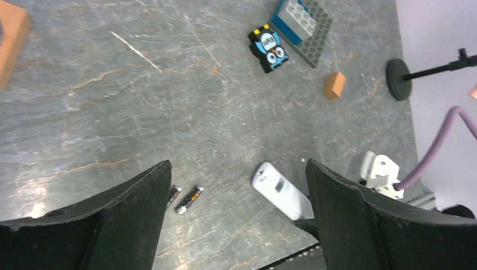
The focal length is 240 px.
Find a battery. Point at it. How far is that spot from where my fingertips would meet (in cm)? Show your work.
Where the fingertips would meet: at (238, 167), depth ~ 14.9 cm
Battery: at (188, 199), depth ~ 30.4 cm
Forward = object depth - fingertip depth = 30.4 - 14.9 = 15.5 cm
Right of the fingertips ~ -6.6 cm
Down from the fingertips ~ 6.2 cm
Total distance = sqrt(forward**2 + right**2 + down**2) = sqrt(15.5**2 + (-6.6)**2 + 6.2**2) = 18.0 cm
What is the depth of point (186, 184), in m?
0.313
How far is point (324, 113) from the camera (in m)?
0.477
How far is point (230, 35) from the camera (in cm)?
37.3
